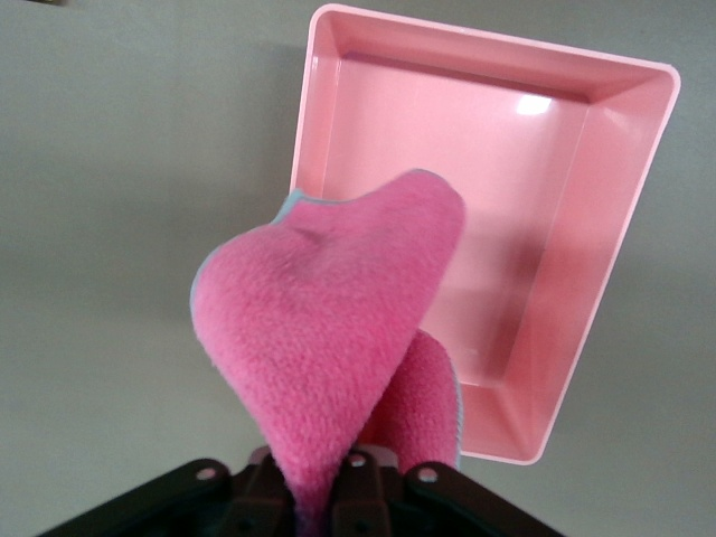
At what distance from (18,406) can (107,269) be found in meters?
0.22

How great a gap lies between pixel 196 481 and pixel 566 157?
387 millimetres

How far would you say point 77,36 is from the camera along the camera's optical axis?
0.37 m

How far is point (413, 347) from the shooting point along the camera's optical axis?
0.19m

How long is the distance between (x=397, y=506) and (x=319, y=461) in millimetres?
22

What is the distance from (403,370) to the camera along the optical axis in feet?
0.58

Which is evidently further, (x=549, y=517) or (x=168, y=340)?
(x=549, y=517)

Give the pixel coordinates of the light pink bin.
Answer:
(581,178)

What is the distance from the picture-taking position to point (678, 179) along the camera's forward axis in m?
0.38

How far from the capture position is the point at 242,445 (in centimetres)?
50.3

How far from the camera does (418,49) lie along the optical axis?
12.85 inches

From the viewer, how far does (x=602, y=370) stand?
1.472 feet

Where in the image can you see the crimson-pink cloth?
(326, 324)

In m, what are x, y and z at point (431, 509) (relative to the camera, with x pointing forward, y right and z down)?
(0.102, 0.017, 0.057)

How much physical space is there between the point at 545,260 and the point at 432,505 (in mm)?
349

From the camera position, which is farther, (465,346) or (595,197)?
(465,346)

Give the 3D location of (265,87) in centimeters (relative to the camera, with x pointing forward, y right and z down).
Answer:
(38.0, -8.4, -16.1)

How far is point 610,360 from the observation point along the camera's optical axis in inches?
17.50

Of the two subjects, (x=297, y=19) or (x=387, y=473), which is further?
(x=297, y=19)
